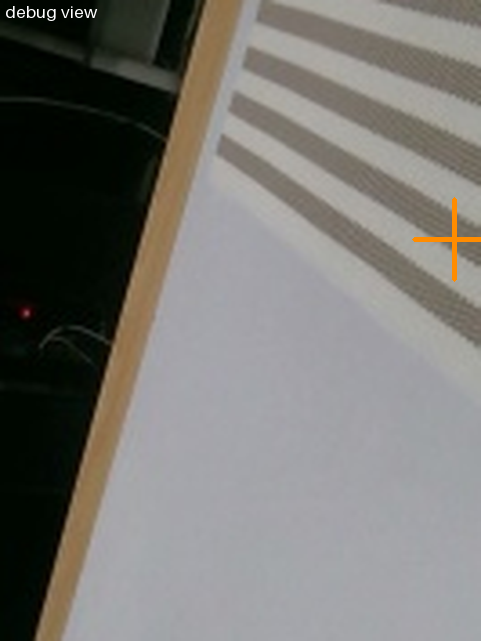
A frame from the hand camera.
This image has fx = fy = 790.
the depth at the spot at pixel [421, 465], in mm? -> 273 mm
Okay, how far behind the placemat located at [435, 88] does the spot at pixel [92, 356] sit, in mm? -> 1791 mm
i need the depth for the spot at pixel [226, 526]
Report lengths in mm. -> 386 mm
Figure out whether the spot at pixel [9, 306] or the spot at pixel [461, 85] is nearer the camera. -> the spot at pixel [461, 85]
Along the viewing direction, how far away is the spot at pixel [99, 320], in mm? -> 2088 mm
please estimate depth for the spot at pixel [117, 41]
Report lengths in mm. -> 1695 mm
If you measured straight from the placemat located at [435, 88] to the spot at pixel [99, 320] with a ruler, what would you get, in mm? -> 1853 mm
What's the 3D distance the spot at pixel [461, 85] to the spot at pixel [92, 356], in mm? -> 1869 mm
